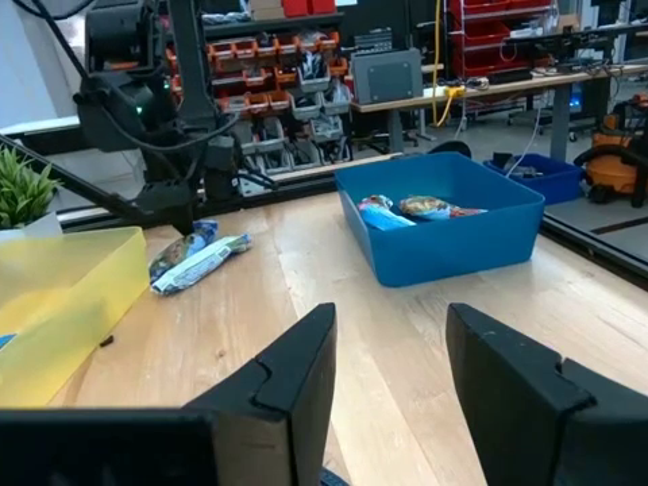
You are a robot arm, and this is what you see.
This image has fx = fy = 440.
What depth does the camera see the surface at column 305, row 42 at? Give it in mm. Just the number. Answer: 1994
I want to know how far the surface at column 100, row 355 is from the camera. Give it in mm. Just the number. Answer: 419
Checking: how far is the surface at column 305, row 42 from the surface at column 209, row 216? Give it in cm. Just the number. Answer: 151.7
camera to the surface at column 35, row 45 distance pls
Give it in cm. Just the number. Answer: 404.0
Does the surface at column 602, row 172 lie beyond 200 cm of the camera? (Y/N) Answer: Y
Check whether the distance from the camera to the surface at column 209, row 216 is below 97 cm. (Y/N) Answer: Y
